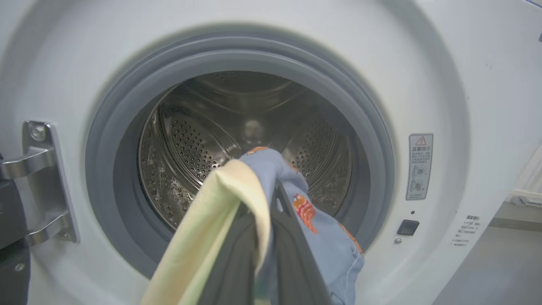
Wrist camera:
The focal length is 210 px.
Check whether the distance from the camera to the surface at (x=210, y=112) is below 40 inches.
yes
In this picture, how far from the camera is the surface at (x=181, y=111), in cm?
46.2 centimeters
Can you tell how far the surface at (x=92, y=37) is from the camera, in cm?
14.9 centimeters
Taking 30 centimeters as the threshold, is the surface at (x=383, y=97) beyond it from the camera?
no
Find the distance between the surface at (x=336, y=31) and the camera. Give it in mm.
161 millimeters
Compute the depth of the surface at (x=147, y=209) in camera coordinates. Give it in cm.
27.9 centimeters
